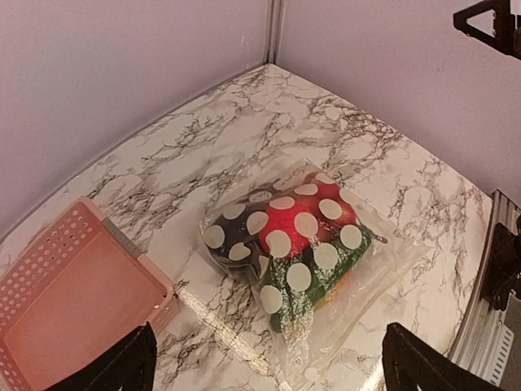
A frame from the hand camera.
The Euclidean distance from the gripper fingertips to the pink perforated plastic basket near column 82, row 287 is 37 cm.
